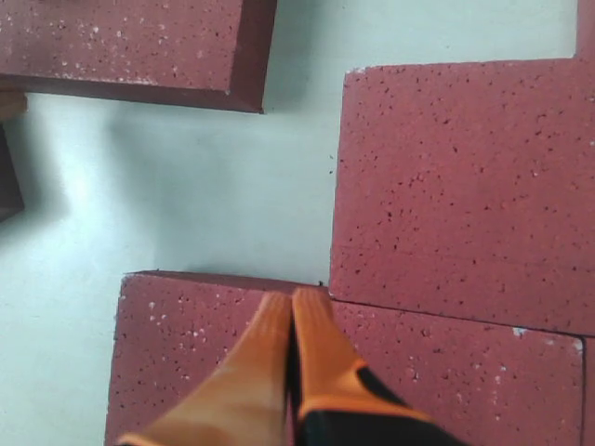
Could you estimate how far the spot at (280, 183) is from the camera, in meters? ~0.296 m
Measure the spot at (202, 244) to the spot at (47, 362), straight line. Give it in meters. ~0.156 m
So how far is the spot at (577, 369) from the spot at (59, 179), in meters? ~0.349 m
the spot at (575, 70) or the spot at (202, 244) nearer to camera The spot at (575, 70)
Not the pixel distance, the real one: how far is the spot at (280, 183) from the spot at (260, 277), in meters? ~0.062 m
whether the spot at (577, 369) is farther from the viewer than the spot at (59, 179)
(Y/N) N
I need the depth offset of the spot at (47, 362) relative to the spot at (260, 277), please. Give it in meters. ~0.049 m
